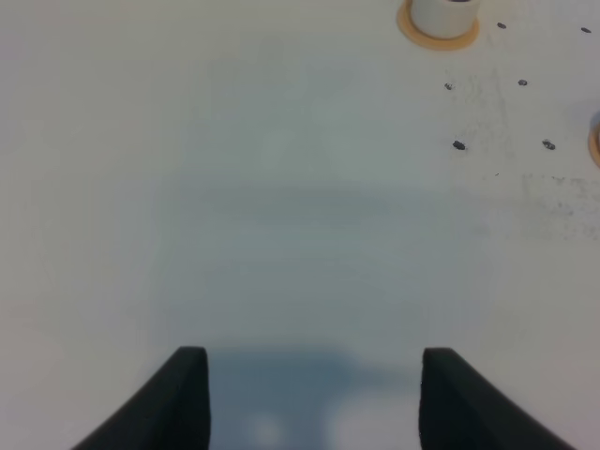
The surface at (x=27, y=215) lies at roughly 14 in from the camera.
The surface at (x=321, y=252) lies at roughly 14 in from the camera.
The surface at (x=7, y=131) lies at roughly 15 in from the camera.
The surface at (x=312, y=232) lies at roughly 14 in from the camera.
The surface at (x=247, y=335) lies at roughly 13 in from the camera.
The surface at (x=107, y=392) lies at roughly 12 in from the camera.
